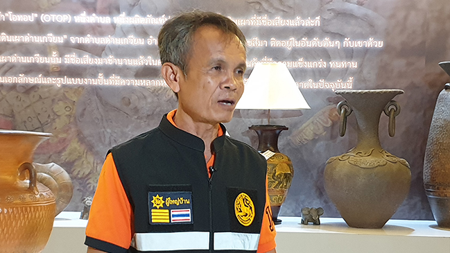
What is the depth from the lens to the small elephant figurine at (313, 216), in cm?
352.3
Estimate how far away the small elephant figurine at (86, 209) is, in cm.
365.2
